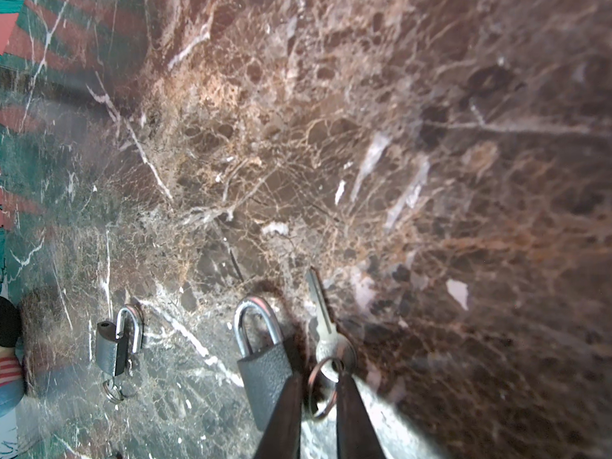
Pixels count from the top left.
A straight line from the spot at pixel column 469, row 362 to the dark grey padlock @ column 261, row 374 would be 7.6 cm long.
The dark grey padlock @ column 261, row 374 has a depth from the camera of 11.3 cm.
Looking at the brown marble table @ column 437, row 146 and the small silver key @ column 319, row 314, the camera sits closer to the brown marble table.
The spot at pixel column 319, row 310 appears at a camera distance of 10.8 cm.
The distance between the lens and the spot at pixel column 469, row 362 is 7.9 cm.
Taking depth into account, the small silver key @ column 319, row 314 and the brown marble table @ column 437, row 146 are 6.9 cm apart.
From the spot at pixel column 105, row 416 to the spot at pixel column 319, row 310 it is 27.0 cm.
